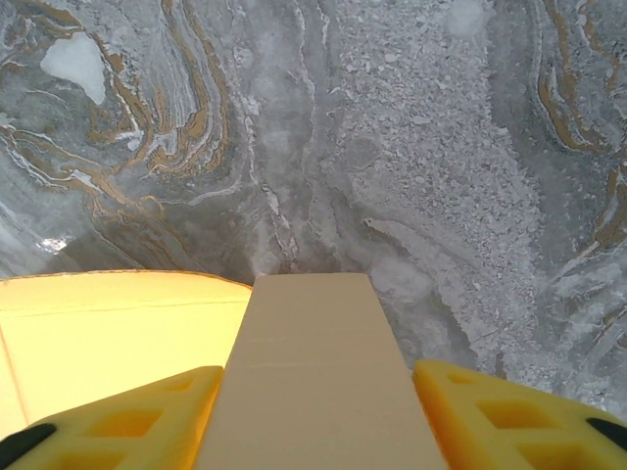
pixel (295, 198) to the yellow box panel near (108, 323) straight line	8.2 cm
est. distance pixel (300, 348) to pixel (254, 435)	2.7 cm
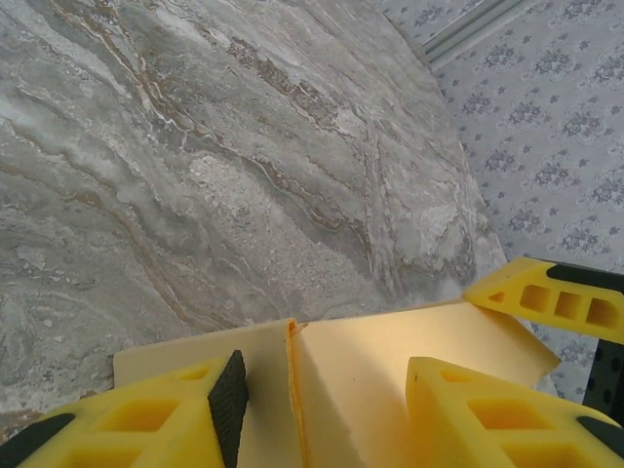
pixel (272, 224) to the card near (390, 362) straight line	15.5 cm
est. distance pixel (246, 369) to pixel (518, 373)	11.2 cm
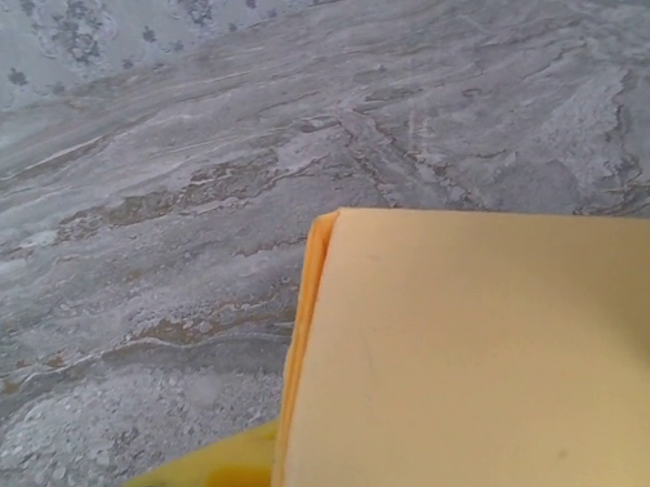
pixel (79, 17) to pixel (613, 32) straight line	42.6 cm
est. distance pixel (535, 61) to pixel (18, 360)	36.3 cm
